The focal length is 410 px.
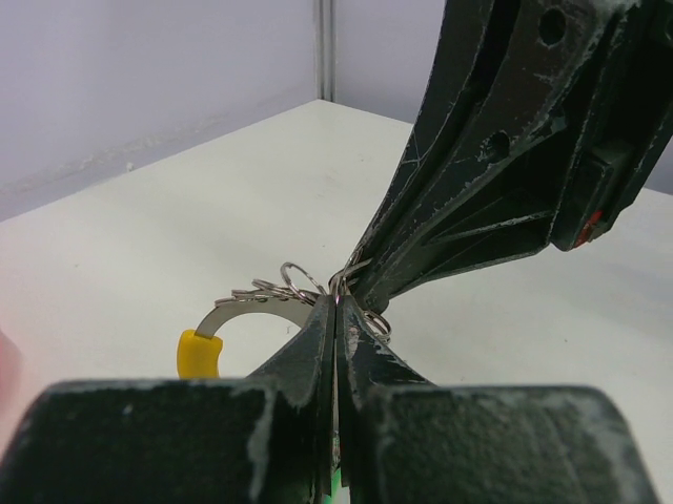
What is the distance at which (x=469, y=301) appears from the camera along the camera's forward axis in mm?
393

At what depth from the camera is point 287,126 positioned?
0.73 meters

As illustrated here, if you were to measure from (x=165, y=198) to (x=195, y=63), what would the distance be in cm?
24.7

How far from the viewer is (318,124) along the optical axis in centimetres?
74.6

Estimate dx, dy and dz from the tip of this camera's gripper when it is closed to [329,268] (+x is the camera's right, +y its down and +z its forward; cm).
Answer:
(-1.1, -0.1, 28.1)

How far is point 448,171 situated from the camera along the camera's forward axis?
0.13 metres

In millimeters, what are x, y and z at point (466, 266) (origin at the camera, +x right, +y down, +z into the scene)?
(50, 6, 165)

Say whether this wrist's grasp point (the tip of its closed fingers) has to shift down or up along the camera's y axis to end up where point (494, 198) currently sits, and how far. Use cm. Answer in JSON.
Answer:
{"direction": "up", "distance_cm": 3.8}

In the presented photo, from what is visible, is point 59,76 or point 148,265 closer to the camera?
point 148,265

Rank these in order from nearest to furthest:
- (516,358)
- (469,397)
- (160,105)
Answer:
1. (469,397)
2. (516,358)
3. (160,105)

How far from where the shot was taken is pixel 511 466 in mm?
30

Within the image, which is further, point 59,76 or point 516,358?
point 59,76

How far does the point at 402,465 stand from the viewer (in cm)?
3.0

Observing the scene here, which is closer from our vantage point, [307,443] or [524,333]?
[307,443]

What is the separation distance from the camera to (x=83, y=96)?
20.87 inches

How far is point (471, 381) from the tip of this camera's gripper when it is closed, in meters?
0.22

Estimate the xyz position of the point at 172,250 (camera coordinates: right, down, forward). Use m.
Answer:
(-0.187, -0.001, 0.450)

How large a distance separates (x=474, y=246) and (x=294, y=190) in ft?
1.36

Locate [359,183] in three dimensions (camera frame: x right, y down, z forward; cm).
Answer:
(2.3, -9.5, 57.4)

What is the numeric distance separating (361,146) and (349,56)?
0.28 metres

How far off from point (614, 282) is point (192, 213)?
48.1 cm

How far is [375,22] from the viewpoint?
761mm

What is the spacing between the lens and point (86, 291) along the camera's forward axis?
0.40 metres

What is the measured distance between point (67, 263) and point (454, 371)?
1.325ft

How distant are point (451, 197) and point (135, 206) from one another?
49.3cm

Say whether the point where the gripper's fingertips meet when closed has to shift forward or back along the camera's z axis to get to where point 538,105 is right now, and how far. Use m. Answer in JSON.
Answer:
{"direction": "back", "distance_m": 0.045}

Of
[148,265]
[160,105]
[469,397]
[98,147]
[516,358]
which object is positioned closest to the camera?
[469,397]
